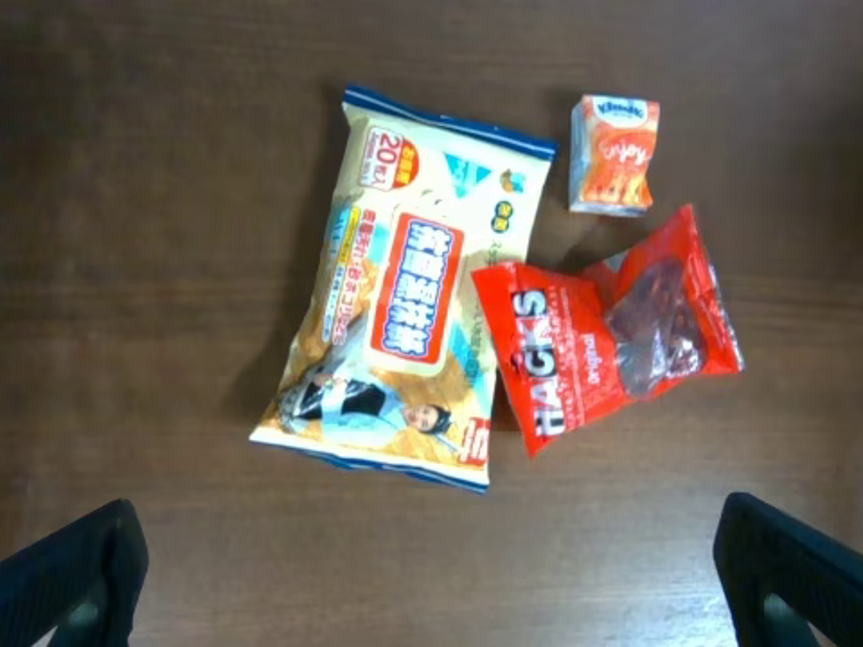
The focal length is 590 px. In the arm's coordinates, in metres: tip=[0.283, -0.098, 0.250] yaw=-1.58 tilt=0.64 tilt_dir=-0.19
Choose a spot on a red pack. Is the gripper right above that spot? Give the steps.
Red pack: at (606, 333)
Going straight down, the gripper lands at: (378, 457)
Gap right in the image: about 0.132 m
Gap up in the image: about 0.071 m
Image right, in the arm's axes = (cos(yaw), sin(yaw)) = (cos(-1.58), sin(-1.58)) = (-0.009, -1.000)
Image up, in the arm's axes = (-sin(yaw), cos(yaw)) = (1.000, -0.009)
Move = gap right * image right + gap up * image up = 0.132 * (-0.009, -1.000) + 0.071 * (1.000, -0.009) = (0.070, -0.133) m
Goal = tip + move = (0.283, -0.098) + (0.070, -0.133) = (0.353, -0.231) m
Length of the move = sqrt(0.070^2 + (-0.133)^2) = 0.150 m
Lined up (within 0.02 m)? 0.150 >= 0.02, so no
